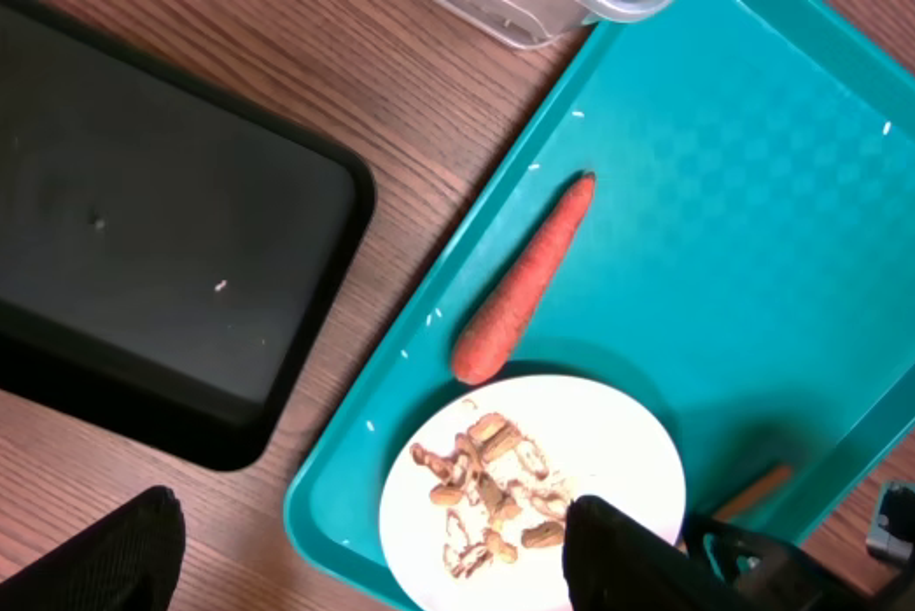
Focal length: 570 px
Operator check: the carrot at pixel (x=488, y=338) left or right of TCP? Format: JSON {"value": "right"}
Fingertips to the teal tray at pixel (x=737, y=303): how far? (Unit: centimeters) Format: JSON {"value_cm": 32.1}
What's the spacing between the jaw tips and the black tray at pixel (x=91, y=238)? (Unit: centimeters) Format: JSON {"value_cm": 27.8}
The carrot: how far in front of the fingers, along the direction the hand points? (Unit: centimeters) Format: JSON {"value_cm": 20.2}
